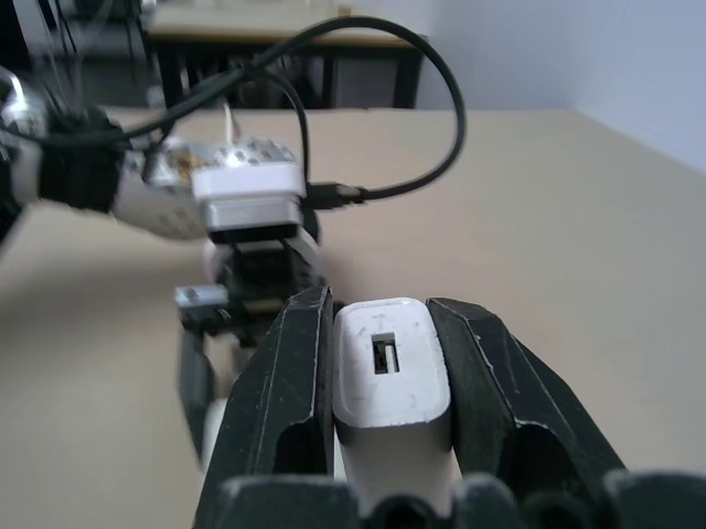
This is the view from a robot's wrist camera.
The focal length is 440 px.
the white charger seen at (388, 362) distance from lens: 8.5 cm
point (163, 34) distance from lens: 105.9 cm
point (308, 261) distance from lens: 26.4 cm
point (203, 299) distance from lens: 22.9 cm
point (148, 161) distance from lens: 26.8 cm
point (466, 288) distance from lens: 34.8 cm
